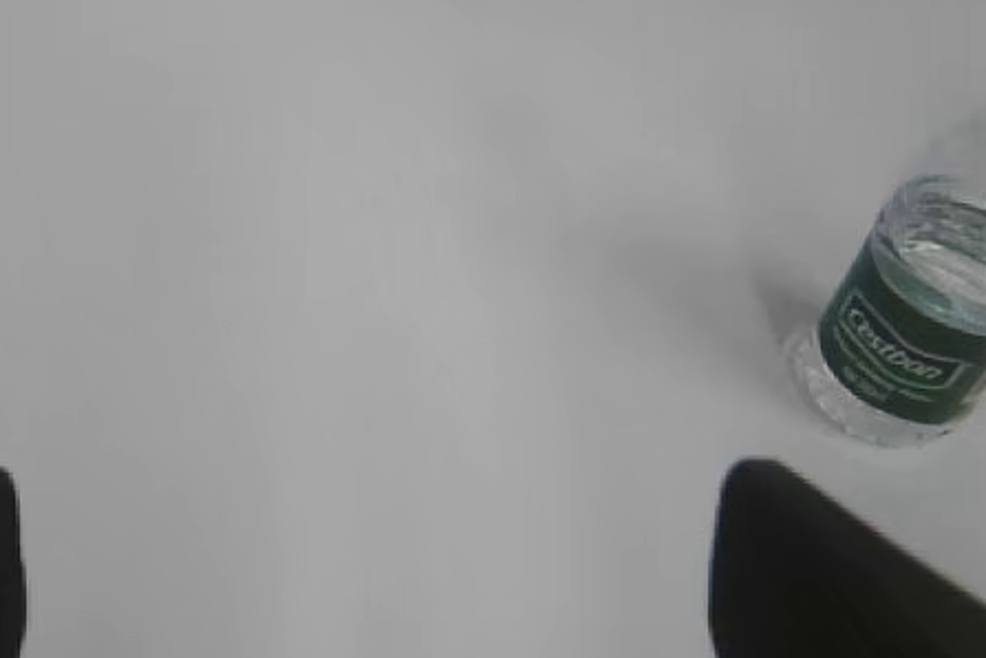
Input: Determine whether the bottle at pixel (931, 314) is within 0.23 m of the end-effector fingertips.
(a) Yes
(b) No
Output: b
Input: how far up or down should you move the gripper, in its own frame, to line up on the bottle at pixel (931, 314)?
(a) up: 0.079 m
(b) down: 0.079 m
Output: b
